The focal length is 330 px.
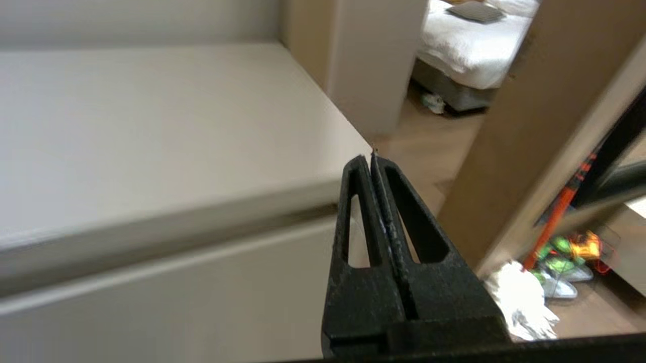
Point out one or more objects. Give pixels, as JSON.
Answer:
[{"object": "bed", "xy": [474, 41]}]

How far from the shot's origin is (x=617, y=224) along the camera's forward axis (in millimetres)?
1228

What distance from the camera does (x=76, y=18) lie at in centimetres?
38.4
